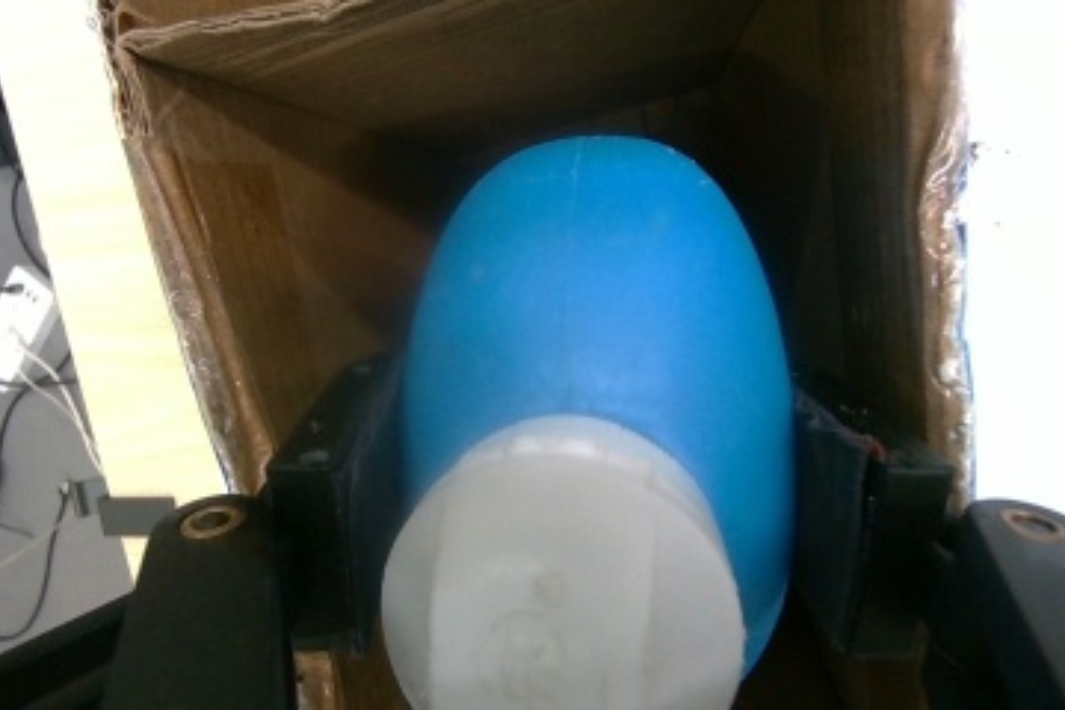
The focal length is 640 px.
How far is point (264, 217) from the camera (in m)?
0.108
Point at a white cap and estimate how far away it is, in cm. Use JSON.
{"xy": [563, 604], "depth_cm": 6.0}
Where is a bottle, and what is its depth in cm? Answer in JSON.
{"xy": [587, 572], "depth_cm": 6.0}
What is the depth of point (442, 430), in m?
0.083
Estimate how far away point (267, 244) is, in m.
0.107
